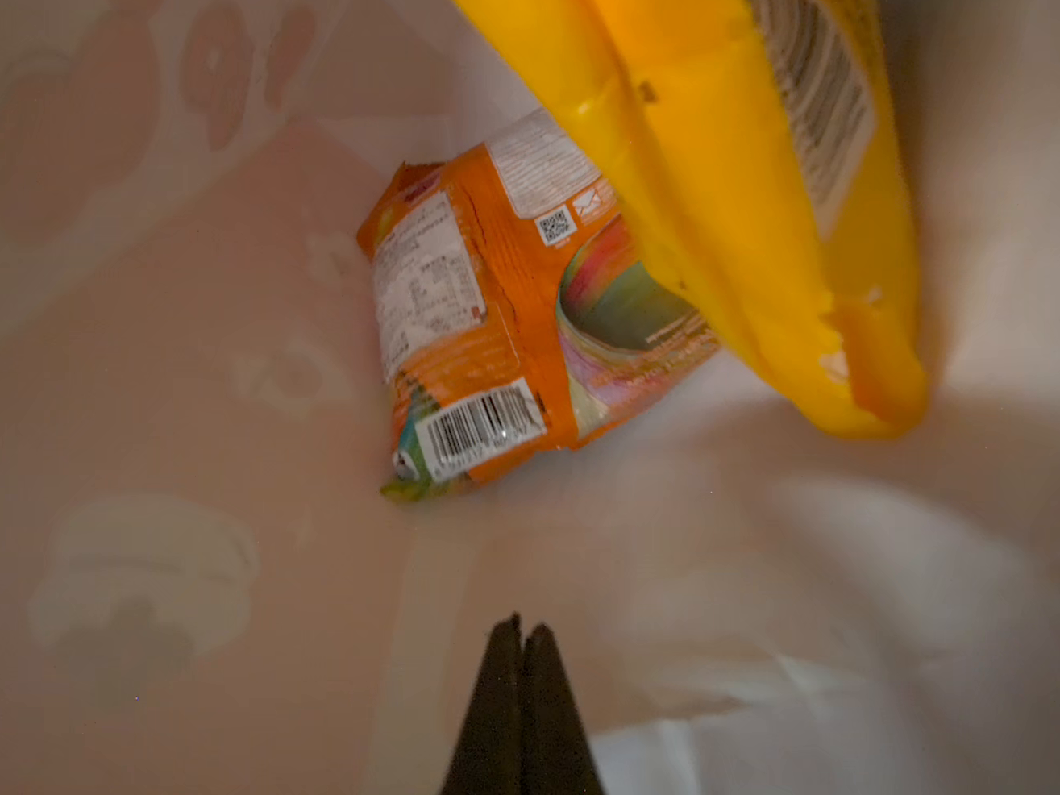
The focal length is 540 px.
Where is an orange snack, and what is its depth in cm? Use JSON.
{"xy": [498, 325], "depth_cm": 16.9}
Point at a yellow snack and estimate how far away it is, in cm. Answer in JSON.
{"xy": [707, 108], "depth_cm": 7.5}
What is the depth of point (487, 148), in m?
0.191
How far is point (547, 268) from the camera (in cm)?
17.1
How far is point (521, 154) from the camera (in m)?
0.184
